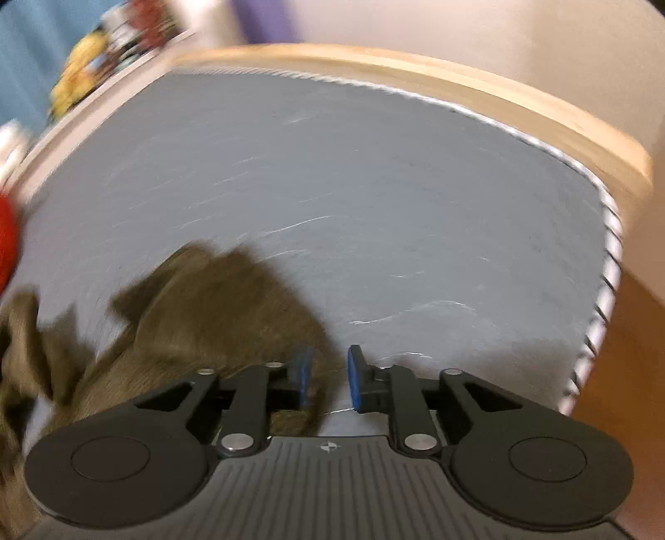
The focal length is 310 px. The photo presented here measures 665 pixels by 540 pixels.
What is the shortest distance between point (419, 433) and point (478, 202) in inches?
12.63

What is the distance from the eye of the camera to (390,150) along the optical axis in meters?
0.392

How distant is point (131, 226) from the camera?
457 mm

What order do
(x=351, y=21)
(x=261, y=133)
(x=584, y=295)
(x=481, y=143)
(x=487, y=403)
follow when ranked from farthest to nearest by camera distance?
(x=351, y=21), (x=261, y=133), (x=481, y=143), (x=584, y=295), (x=487, y=403)

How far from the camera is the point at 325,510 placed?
0.040 meters

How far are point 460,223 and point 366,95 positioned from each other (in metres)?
0.329

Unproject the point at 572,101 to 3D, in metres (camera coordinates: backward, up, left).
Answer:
(-0.499, 0.444, -0.592)

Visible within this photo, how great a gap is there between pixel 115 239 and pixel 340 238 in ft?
1.345

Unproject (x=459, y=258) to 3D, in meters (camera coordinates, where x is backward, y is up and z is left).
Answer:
(-0.291, 0.023, -0.126)

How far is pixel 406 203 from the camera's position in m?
0.339

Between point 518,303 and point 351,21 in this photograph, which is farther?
point 351,21

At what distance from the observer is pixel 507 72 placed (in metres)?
0.575

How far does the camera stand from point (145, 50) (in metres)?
0.922

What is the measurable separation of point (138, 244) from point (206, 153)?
0.211 meters

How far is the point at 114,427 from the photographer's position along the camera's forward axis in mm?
53

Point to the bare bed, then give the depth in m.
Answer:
(353, 187), 0.370 m

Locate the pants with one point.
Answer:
[208,316]

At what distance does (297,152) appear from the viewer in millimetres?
435

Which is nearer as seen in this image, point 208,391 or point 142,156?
point 208,391
